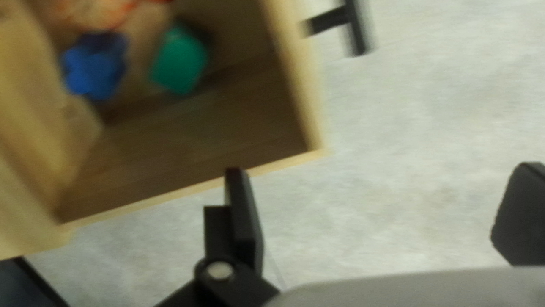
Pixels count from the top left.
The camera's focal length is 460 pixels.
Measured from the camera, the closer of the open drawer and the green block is the open drawer.
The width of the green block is 1.4 inches.
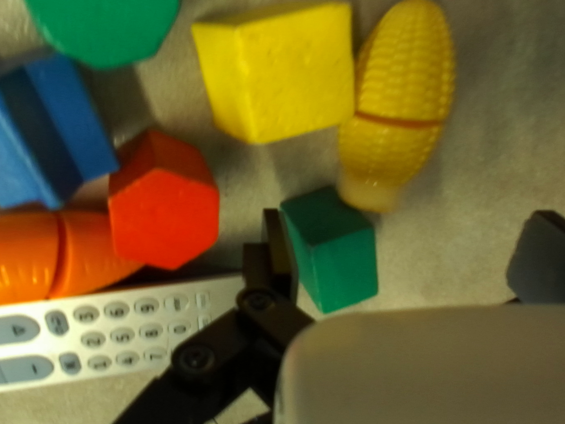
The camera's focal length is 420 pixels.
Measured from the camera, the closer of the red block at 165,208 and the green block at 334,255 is the red block.
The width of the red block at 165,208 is 1.4 inches.
